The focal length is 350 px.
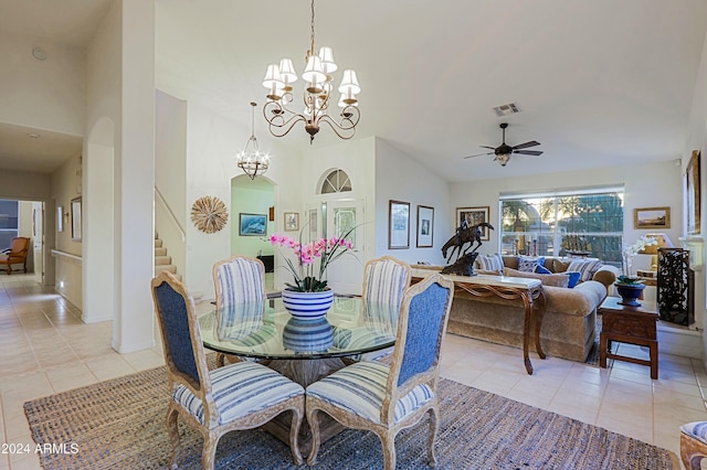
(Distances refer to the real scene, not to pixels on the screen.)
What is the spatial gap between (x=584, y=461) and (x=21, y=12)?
6330 mm

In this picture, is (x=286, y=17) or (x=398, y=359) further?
(x=286, y=17)

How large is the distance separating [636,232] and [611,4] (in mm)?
4967

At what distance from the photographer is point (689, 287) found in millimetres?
3529

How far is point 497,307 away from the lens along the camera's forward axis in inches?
151

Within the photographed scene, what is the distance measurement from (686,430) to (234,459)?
6.87ft

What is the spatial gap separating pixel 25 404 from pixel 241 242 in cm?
746

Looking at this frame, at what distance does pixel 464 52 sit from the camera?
382 cm

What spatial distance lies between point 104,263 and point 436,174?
6.70 metres

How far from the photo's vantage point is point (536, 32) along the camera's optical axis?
131 inches

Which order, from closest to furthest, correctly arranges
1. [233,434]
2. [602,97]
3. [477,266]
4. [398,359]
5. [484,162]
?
[398,359] → [233,434] → [602,97] → [477,266] → [484,162]

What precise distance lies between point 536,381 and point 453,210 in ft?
20.6

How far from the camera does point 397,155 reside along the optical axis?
6.98 metres

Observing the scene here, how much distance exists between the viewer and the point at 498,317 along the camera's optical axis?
382 cm

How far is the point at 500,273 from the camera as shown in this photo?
4.79 metres

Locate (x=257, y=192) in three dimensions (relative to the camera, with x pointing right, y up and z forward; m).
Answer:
(-2.80, 1.24, 10.11)

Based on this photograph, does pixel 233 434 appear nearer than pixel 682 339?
Yes

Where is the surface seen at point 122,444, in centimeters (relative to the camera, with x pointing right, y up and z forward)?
(-132, -120, 198)

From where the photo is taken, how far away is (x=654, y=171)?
6199 millimetres

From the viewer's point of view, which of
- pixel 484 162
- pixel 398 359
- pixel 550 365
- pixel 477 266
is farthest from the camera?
pixel 484 162

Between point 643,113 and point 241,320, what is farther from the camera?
point 643,113

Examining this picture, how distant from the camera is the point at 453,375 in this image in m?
3.00

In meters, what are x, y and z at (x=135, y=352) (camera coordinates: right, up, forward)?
(-2.21, -1.19, 3.50)
